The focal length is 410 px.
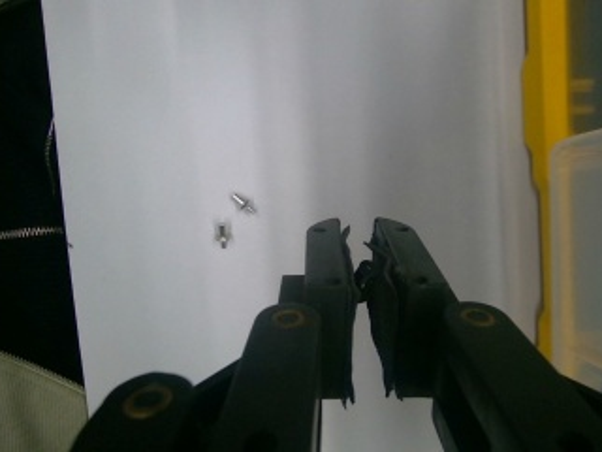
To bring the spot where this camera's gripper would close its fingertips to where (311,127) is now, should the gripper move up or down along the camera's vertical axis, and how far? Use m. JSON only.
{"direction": "up", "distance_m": 0.069}

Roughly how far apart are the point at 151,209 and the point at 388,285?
0.205 metres

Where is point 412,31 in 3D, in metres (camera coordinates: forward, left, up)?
(0.256, -0.071, 0.124)

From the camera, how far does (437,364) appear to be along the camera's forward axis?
0.249 ft

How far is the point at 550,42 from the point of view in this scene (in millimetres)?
235

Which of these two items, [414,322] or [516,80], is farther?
[516,80]

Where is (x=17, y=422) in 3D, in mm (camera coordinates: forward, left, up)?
(287, 192, -134)

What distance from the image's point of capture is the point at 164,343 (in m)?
0.262

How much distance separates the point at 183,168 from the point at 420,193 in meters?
0.151

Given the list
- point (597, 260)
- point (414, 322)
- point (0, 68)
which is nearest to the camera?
point (414, 322)

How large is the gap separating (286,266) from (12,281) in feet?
0.654

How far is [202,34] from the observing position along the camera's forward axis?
9.90 inches

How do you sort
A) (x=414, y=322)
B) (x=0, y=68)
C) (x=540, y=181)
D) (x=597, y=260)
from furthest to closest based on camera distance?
(x=0, y=68), (x=540, y=181), (x=597, y=260), (x=414, y=322)

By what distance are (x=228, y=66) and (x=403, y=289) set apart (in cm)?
21.6

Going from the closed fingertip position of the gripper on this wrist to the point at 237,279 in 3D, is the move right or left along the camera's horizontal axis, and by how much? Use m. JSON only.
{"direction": "left", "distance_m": 0.054}

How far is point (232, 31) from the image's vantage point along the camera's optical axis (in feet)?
0.827

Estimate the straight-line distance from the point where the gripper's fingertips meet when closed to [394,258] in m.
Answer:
0.024

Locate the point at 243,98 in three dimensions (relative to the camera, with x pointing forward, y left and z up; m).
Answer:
(0.255, 0.035, 0.079)

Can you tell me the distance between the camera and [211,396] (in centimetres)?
6.4

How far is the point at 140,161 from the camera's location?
255 mm

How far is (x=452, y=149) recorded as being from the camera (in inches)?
10.30

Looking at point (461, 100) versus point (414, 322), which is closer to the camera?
point (414, 322)

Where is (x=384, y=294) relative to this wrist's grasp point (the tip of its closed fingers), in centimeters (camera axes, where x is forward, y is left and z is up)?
(-2.3, -0.4, -0.8)

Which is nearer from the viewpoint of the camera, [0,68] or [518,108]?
[518,108]

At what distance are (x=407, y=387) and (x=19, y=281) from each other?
310 millimetres

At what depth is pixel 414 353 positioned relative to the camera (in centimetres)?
7.8

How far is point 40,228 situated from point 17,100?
92 millimetres
